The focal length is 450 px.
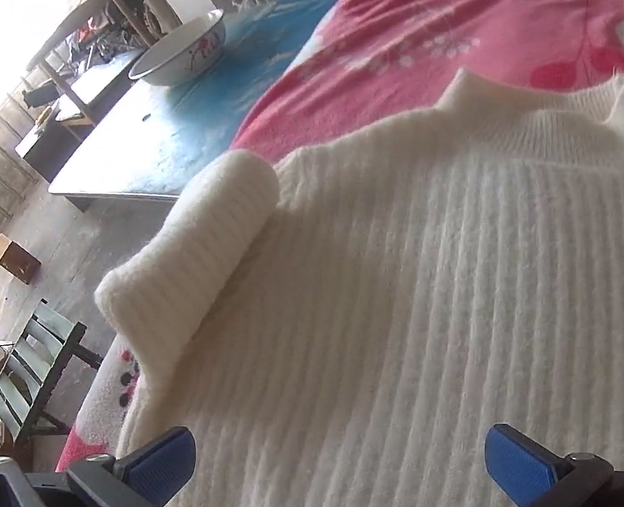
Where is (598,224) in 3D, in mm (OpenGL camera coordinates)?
(165, 23, -226)

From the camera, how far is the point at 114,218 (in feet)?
6.047

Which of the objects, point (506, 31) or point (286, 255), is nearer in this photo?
point (286, 255)

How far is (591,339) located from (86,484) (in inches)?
8.67

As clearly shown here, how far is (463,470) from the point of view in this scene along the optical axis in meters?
0.178

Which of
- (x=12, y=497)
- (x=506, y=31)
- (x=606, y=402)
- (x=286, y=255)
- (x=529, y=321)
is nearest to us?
(x=12, y=497)

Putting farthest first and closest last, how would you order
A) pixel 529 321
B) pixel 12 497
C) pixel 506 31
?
pixel 506 31
pixel 529 321
pixel 12 497

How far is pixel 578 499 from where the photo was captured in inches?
2.45

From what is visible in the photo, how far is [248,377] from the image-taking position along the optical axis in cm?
25.2

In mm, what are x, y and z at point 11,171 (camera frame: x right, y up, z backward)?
(-2165, 673, -2715)

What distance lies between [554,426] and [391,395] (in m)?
0.082

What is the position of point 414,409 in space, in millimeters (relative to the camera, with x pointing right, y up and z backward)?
(49, -75, -207)

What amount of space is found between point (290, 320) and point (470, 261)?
0.361 ft

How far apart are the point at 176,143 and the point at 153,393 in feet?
1.443

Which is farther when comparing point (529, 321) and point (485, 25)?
point (485, 25)

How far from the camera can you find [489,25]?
0.401 metres

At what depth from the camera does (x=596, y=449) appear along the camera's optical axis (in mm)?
161

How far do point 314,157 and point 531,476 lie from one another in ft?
0.912

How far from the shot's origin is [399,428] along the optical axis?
0.663 feet

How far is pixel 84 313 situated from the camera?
1.562m

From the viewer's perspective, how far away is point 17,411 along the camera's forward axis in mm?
772

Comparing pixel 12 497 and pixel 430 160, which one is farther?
pixel 430 160
